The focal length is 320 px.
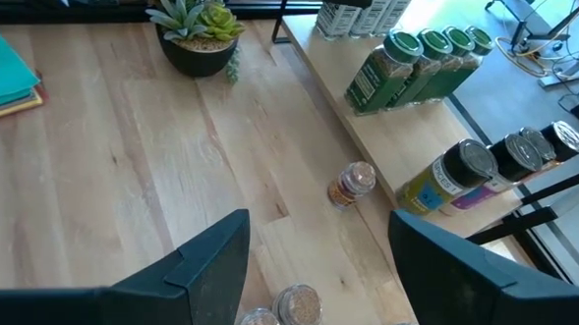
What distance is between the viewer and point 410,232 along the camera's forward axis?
0.292ft

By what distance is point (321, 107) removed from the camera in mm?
477

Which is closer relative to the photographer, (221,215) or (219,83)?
(221,215)

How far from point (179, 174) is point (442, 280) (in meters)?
0.32

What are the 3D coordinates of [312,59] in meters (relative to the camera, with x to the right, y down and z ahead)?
(0.032, -0.148, 0.457)

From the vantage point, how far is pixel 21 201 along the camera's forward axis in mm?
291

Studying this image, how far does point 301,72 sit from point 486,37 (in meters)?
0.26

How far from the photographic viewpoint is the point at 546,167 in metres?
0.33

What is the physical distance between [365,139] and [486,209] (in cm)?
18.0

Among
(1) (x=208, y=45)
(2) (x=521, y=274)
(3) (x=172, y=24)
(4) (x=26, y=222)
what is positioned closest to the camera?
(2) (x=521, y=274)

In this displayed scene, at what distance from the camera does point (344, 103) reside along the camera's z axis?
0.43 m

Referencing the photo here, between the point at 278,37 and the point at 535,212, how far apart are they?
42.8 cm

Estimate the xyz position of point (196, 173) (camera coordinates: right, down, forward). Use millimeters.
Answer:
(-106, 12, 361)

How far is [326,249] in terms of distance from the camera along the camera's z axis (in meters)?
0.36

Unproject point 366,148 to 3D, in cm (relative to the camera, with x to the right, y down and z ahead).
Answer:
(9.6, -1.7, 40.0)

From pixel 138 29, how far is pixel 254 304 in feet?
1.29

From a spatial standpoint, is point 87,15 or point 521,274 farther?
point 87,15

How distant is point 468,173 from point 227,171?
251 mm

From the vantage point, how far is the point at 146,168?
34.5 cm

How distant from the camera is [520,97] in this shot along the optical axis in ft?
7.67

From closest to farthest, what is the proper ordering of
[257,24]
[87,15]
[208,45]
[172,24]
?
[172,24]
[208,45]
[87,15]
[257,24]

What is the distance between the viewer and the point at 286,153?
0.41 meters

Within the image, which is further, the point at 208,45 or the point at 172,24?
the point at 208,45
